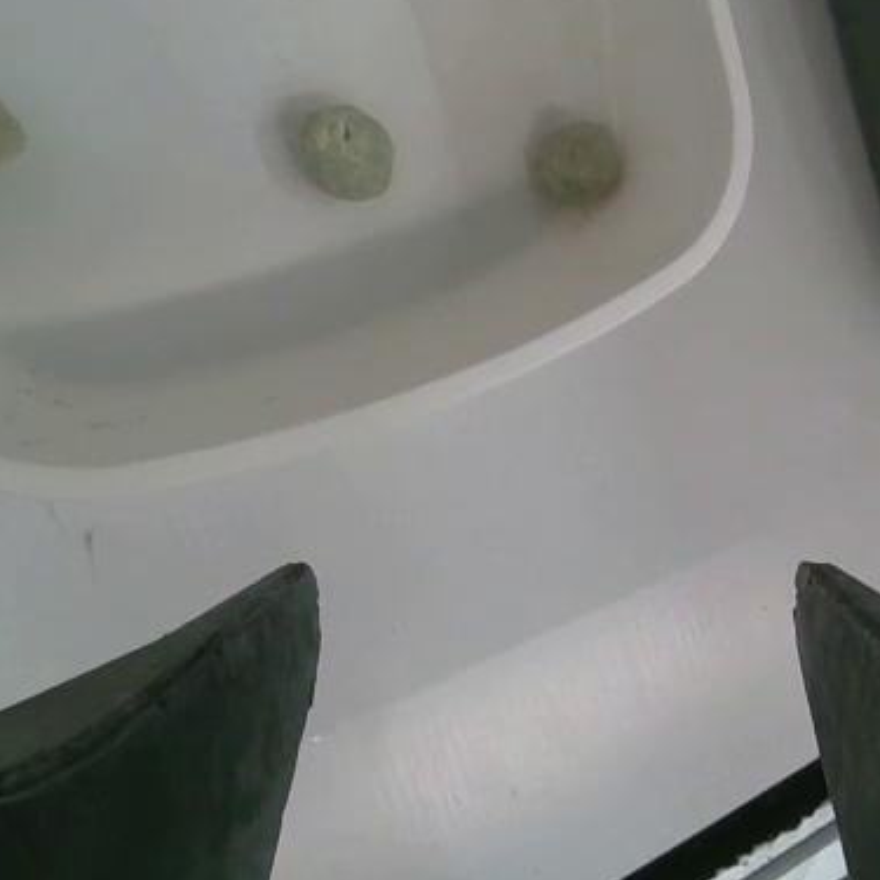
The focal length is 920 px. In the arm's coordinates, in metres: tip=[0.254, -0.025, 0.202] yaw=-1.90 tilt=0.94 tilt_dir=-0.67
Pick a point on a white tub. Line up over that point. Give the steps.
White tub: at (130, 308)
Going straight down, the gripper lands at: (336, 524)
Gap right in the picture ≈ -0.066 m
Gap up in the picture ≈ 0.072 m
Picture right, in the arm's axes = (cos(yaw), sin(yaw)) = (cos(-1.90), sin(-1.90)) = (-0.323, -0.946)
Picture up, in the arm's axes = (-sin(yaw), cos(yaw)) = (0.946, -0.323)
Move = gap right * picture right + gap up * picture up = -0.066 * (-0.323, -0.946) + 0.072 * (0.946, -0.323) = (0.089, 0.039) m
New position = tip + move = (0.254, -0.025) + (0.089, 0.039) = (0.343, 0.014) m
Distance to move = sqrt(0.089^2 + 0.039^2) = 0.097 m
Lined up before the move (within 0.02 m)? 0.097 >= 0.02, so no
